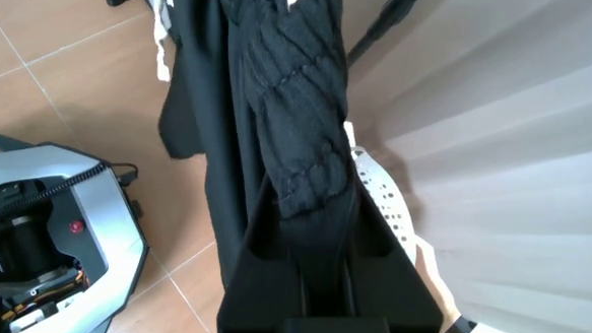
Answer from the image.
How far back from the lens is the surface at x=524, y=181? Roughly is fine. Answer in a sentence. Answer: Looking through the camera, the surface at x=524, y=181 is about 85 centimetres away.
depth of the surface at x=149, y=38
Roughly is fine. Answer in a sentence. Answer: The depth of the surface at x=149, y=38 is 115 centimetres.
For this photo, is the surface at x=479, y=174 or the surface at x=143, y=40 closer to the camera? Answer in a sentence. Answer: Of the surface at x=479, y=174 and the surface at x=143, y=40, the lower depth value goes to the surface at x=479, y=174.
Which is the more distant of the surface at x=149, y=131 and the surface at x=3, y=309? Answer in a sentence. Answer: Ranking the surface at x=149, y=131 and the surface at x=3, y=309 by depth, the farther comes out as the surface at x=149, y=131.
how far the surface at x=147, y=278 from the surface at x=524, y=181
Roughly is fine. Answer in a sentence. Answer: The vector from the surface at x=147, y=278 to the surface at x=524, y=181 has a length of 112 centimetres.
